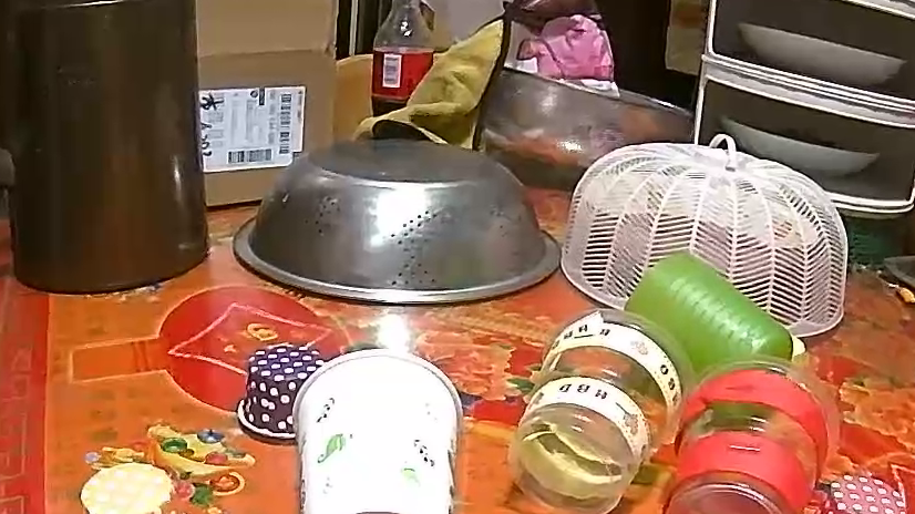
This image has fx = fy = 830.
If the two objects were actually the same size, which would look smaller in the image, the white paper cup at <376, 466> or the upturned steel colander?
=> The upturned steel colander
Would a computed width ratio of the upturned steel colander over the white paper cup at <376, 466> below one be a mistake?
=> Yes
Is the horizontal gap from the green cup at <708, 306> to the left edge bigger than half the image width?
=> Yes
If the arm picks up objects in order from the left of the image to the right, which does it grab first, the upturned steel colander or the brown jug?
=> The brown jug
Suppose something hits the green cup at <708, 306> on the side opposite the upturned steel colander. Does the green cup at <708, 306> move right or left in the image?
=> Left
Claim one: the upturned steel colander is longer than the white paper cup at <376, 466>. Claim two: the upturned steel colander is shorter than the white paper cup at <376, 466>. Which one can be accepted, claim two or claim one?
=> Claim one
